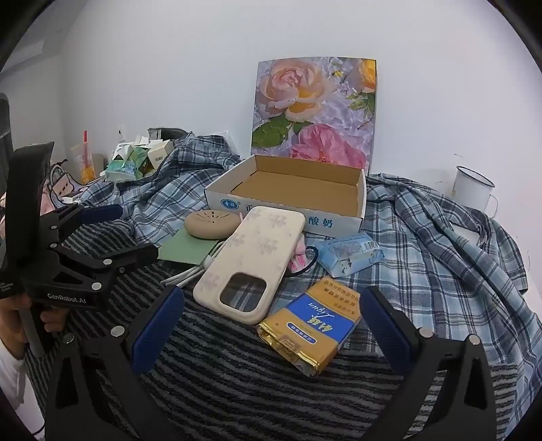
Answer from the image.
Q1. 400 mm — is the cream phone case at [251, 261] closer than that to the camera? (Y/N)
A1. Y

Q2. Camera distance of the grey striped towel at [237, 373], in mm?
A2. 121

Q3. Which one is farther, camera-wise: the gold-and-blue packet at [312, 326] or the blue tissue pack at [349, 258]?
A3. blue tissue pack

Q4. How much distance separates the camera from the green card at [185, 251], in mm?
A4. 224

Q5. In this photo, does the spot at [156, 204] lie less than 700 mm from the point the shot was taken from? (Y/N)
A5. Y

Q6. Is the blue plaid shirt at [440, 254] at less than 140 mm from the camera? (Y/N)
A6. N

